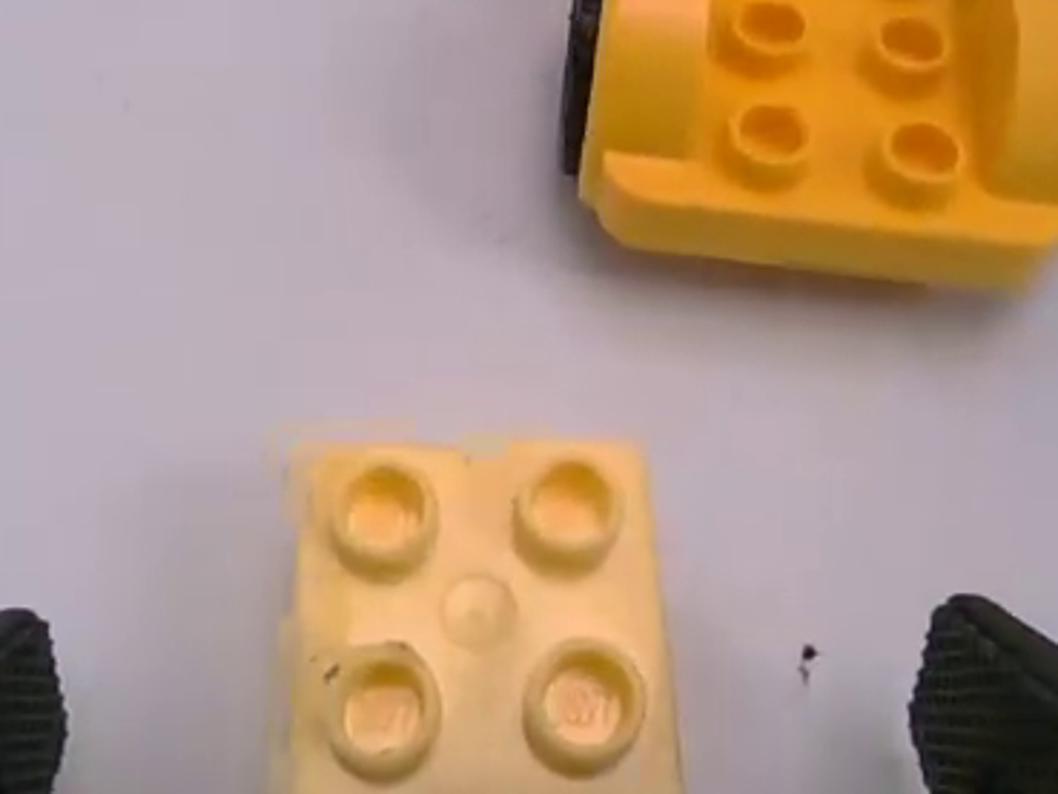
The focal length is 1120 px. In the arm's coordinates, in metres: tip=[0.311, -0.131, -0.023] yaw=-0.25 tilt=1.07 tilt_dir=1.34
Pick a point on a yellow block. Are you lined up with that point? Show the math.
Yellow block: pixel (477, 611)
Going straight down, the gripper lands at: (491, 666)
Error right in the image: about -0.001 m
Error up in the image: about 0.003 m
Image right, in the arm's axes = (cos(yaw), sin(yaw)) = (cos(-0.25), sin(-0.25)) = (0.969, -0.247)
Image up, in the arm's axes = (-sin(yaw), cos(yaw)) = (0.247, 0.969)
Move = error right * image right + error up * image up = -0.001 * (0.969, -0.247) + 0.003 * (0.247, 0.969) = (0.000, 0.003) m
Goal = tip + move = (0.311, -0.131) + (0.000, 0.003) = (0.311, -0.128) m
Length of the move = sqrt(0.000^2 + 0.003^2) = 0.003 m
Lined up (within 0.02 m)? 0.003 < 0.02, so yes
